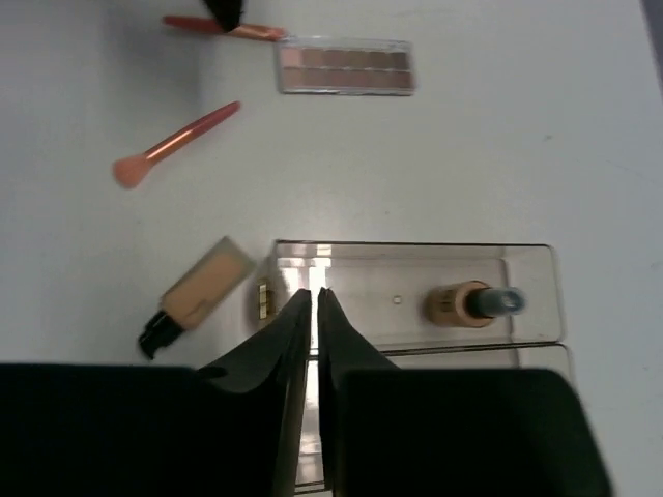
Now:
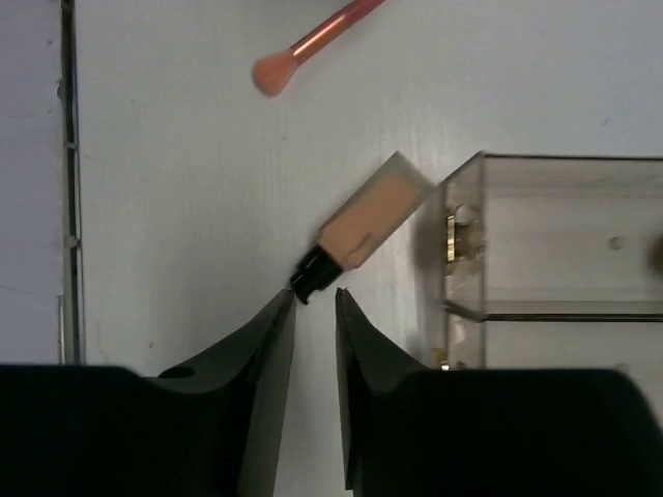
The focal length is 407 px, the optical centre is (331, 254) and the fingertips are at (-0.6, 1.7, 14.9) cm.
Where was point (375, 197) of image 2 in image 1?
[207, 270]
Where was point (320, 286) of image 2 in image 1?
[165, 343]
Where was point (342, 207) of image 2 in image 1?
[183, 278]
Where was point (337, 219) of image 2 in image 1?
[177, 288]
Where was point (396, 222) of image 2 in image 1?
[225, 289]
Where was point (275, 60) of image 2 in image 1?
[131, 162]
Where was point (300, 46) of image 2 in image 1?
[153, 151]
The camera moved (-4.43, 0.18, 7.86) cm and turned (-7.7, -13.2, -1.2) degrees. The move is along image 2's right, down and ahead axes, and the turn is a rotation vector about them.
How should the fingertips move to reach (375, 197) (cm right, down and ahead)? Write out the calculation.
Match in image 1: (207, 270)
Lens distortion: small
With the camera's turn undone = (207, 270) rotated by (7.7, 13.2, 1.2) degrees = (304, 214)
Disparity in x = 304 - 375 = -71 px
Pixels from centre = 304 - 331 = -27 px
Depth = (focal length * move right - pixels from centre * move ahead) / disparity = (407 * (-4.43) - (-27) * 7.86) / (-71) = (-1803.01 - (-212.22)) / (-71) = -1590.79 / (-71) = 22.4 cm
Right of the camera = (x - centre x) * depth / focal length = (375 - 331) * 22.4 / 407 = 2.4 cm
Down from the camera = (y - centre y) * depth / focal length = (197 - 254) * 22.4 / 407 = -3.1 cm
From the fingertips = (right, down, depth) - fingertips = (2.4, -3.1, 22.4) - (-0.6, 1.7, 14.9) = (3.0, -4.8, 7.5) cm
Between the fingers? no
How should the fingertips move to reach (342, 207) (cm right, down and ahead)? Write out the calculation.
Match in image 1: (183, 278)
Lens distortion: small
With the camera's turn undone = (183, 278) rotated by (7.7, 13.2, 1.2) degrees = (283, 221)
Disparity in x = 283 - 342 = -59 px
Pixels from centre = 283 - 331 = -48 px
Depth = (focal length * move right - pixels from centre * move ahead) / disparity = (407 * (-4.43) - (-48) * 7.86) / (-59) = (-1803.01 - (-377.28)) / (-59) = -1425.73 / (-59) = 24.2 cm
Right of the camera = (x - centre x) * depth / focal length = (342 - 331) * 24.2 / 407 = 0.7 cm
Down from the camera = (y - centre y) * depth / focal length = (207 - 254) * 24.2 / 407 = -2.8 cm
From the fingertips = (right, down, depth) - fingertips = (0.7, -2.8, 24.2) - (-0.6, 1.7, 14.9) = (1.3, -4.5, 9.3) cm
Between the fingers? no
